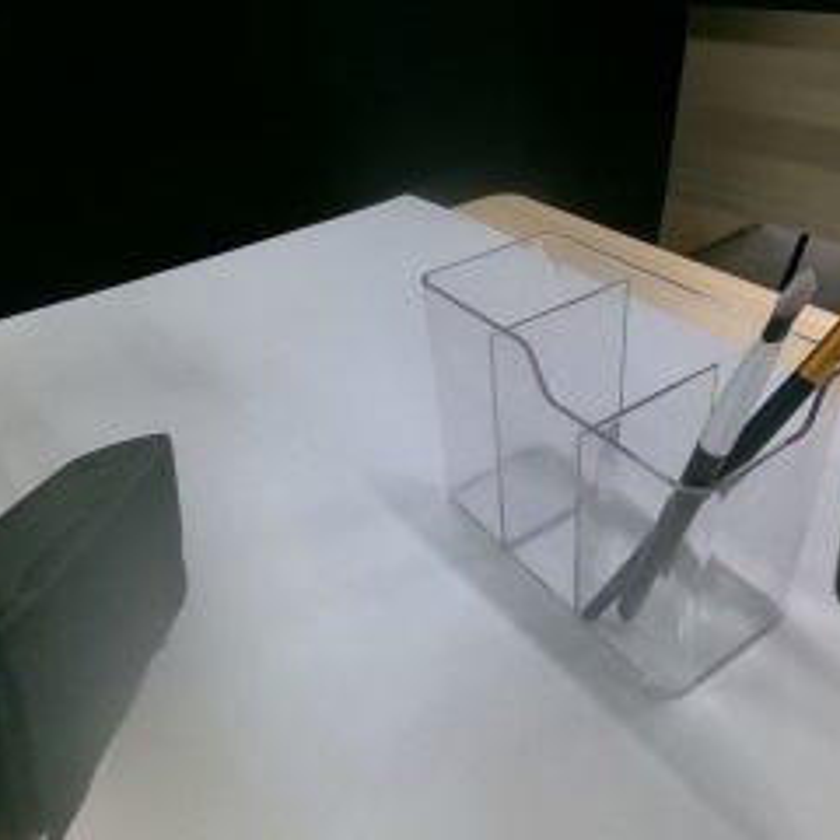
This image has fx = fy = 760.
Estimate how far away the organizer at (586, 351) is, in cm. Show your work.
True size ≈ 13.0 cm
Edges: (439, 398), (802, 536)
Size in pixels = √((802 − 439)² + (536 − 398)²) = 388 px
Distance = focal length × true size ÷ size in pixels = 760 × 13.0 ÷ 388 = 25.5 cm
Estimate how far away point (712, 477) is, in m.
0.19
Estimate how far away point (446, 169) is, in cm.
112.1
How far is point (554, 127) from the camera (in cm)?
120.4
